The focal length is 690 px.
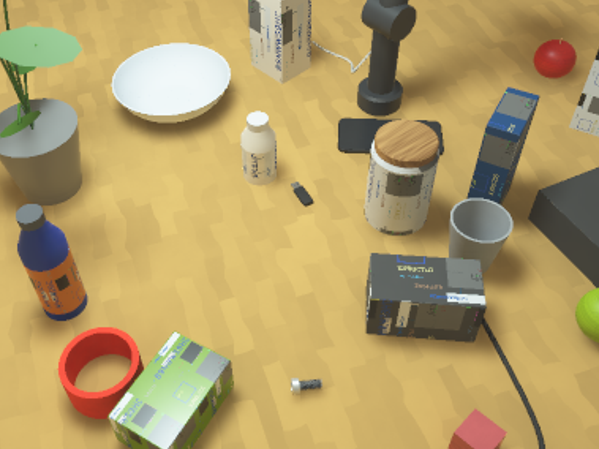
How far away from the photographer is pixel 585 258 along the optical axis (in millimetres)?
896

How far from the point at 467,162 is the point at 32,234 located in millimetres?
630

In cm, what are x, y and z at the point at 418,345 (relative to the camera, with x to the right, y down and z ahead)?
(13.9, 14.3, 83.8)

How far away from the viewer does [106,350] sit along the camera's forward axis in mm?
813

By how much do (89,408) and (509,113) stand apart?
1.982 feet

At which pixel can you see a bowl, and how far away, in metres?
(171,83), 1.170 metres

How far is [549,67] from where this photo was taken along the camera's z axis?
1.149 metres

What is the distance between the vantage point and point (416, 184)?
873mm

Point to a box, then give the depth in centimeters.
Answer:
[280,24], 108.9 centimeters

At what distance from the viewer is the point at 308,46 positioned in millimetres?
1169

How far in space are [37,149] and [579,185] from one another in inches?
28.19

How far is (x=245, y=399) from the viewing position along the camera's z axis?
2.579 ft

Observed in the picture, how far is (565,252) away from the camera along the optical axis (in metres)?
0.928

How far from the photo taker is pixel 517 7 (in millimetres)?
1330

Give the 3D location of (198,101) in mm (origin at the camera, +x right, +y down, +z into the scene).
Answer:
(-169, -204, 1137)
